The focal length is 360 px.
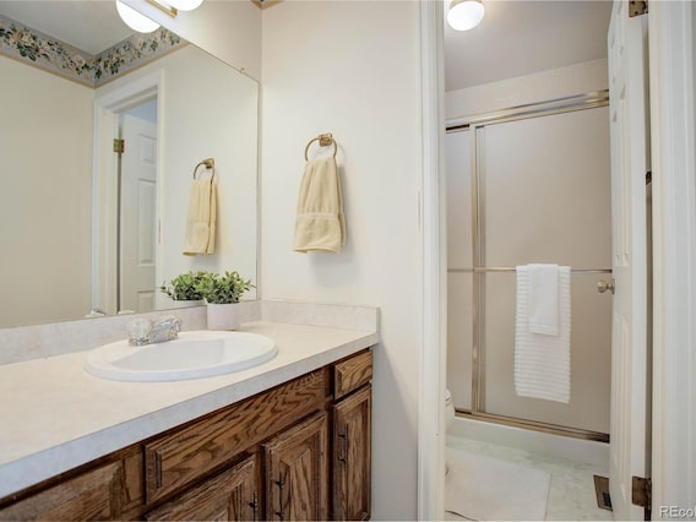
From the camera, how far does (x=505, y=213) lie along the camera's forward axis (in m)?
2.32

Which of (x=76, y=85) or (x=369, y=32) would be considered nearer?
(x=76, y=85)

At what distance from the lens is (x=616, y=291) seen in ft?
4.91

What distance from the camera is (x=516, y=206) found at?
2298 millimetres

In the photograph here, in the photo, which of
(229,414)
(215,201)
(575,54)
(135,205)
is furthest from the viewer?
(575,54)

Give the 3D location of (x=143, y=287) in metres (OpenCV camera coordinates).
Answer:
(-0.70, 0.09, 1.25)

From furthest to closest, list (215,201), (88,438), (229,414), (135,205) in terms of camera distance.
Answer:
(215,201) > (135,205) > (229,414) > (88,438)

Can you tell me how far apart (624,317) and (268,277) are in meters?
1.41

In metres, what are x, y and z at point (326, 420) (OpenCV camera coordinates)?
(-0.06, 0.49, 1.10)

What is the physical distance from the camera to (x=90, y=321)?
1.07 meters

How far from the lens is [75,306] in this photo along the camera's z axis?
1.05 metres

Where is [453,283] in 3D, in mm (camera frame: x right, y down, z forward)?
(709, 151, 2432)

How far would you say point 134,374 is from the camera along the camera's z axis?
757mm

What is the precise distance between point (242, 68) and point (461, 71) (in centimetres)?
140

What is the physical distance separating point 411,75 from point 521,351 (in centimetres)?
164

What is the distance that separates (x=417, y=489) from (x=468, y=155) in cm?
196

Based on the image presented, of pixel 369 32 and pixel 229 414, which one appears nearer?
pixel 229 414

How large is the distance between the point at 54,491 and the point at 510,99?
270cm

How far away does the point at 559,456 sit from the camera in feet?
6.73

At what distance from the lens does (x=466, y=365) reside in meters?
2.39

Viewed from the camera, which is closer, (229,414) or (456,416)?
(229,414)

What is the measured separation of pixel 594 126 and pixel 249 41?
1.95m

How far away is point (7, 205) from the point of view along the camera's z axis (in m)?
0.94
